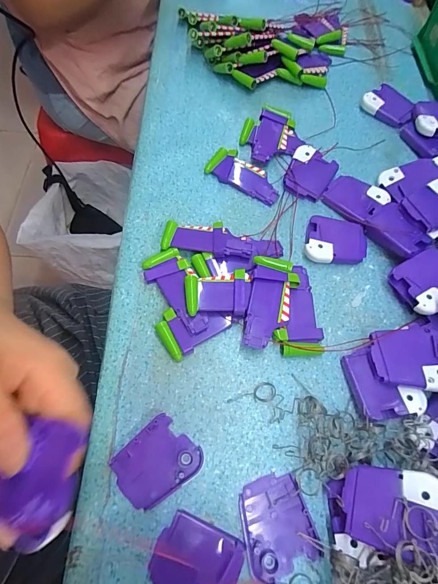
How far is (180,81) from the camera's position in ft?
1.48

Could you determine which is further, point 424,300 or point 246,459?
point 424,300

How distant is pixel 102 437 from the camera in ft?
0.88

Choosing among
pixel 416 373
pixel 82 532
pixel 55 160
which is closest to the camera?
pixel 82 532

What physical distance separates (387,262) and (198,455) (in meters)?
0.26

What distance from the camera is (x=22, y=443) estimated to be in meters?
0.17

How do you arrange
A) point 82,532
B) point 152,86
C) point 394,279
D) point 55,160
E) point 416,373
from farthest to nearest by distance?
point 55,160, point 152,86, point 394,279, point 416,373, point 82,532

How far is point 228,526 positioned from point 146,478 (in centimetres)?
7.1

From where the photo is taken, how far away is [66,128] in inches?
29.56

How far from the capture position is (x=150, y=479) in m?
0.25

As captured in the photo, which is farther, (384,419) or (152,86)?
(152,86)

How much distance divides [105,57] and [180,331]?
60.3cm

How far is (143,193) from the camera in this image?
0.37 meters

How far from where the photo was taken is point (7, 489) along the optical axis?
0.576ft

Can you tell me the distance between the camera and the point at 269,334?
29.2 cm

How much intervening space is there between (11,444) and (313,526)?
0.704ft

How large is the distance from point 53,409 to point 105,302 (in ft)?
0.93

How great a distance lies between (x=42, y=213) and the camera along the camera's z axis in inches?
30.87

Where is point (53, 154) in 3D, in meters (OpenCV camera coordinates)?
(-0.415, -0.345, 0.831)

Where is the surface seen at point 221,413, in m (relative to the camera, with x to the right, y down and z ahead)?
(0.002, 0.103, 0.280)

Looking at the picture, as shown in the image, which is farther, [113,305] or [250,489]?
[113,305]

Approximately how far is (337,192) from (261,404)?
9.53 inches

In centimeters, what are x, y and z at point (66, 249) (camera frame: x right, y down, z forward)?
(-33.6, -9.3, 72.7)
